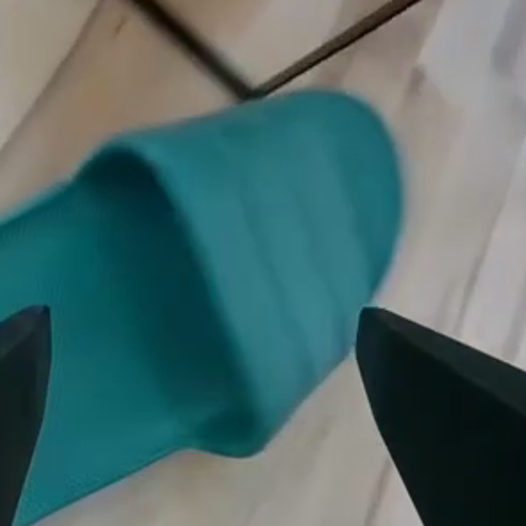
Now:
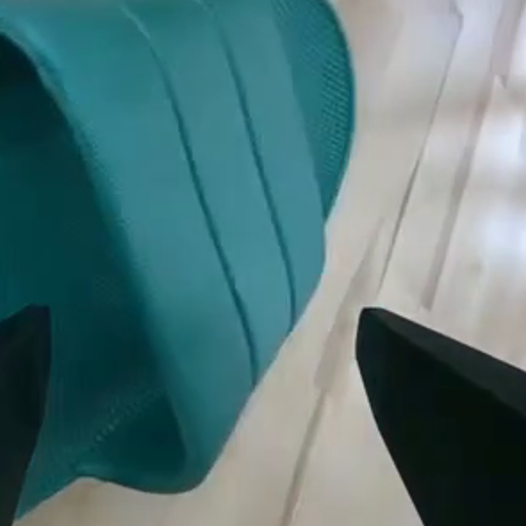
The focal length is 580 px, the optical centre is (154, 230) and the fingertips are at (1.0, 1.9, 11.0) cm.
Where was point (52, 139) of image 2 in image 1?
[171, 216]
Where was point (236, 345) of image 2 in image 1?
[294, 353]
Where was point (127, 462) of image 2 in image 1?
[214, 436]
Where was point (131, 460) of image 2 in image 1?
[217, 435]
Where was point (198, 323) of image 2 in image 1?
[264, 339]
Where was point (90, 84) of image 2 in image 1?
[193, 180]
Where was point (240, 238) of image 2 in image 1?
[295, 283]
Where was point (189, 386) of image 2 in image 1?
[254, 381]
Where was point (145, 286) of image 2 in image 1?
[224, 313]
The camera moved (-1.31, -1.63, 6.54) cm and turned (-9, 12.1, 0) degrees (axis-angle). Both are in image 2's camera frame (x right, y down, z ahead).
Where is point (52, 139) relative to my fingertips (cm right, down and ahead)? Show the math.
Match in image 1: (171, 216)
Lens distortion: small, but the point shifts too little to triangulate reliably
Depth ≈ 14.3 cm
Right of the camera = (x - centre x) × depth / focal length = (52 - 154) × 14.3 / 580 = -2.5 cm
Down from the camera = (y - centre y) × depth / focal length = (139 - 230) × 14.3 / 580 = -2.2 cm
From the fingertips = (right, down, depth) - fingertips = (-2.5, -2.2, 14.3) - (1.0, 1.9, 11.0) = (-3.5, -4.1, 3.3) cm
Between the fingers? no
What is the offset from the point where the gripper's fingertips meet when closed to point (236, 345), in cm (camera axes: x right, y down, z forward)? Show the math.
Match in image 1: (294, 353)
Lens distortion: small
Without the rotation = (294, 353) rotated by (9, -12.1, 0) degrees = (167, 258)
Parallax in y = 258 - 345 = -87 px
Pixels from centre = 258 - 230 = 28 px
Depth = (focal length × move down - pixels from centre × move ahead) / parallax = (580 × (-1.63) - 28 × 6.54) / (-87) = (-945.4 - 183.12) / (-87) = -1128.52 / (-87) = 13.0 cm
Right of the camera = (x - centre x) × depth / focal length = (236 - 154) × 13.0 / 580 = 1.8 cm
Down from the camera = (y - centre y) × depth / focal length = (345 - 230) × 13.0 / 580 = 2.6 cm
From the fingertips = (right, down, depth) - fingertips = (1.8, 2.6, 13.0) - (1.0, 1.9, 11.0) = (0.8, 0.7, 2.0) cm
Between the fingers? no
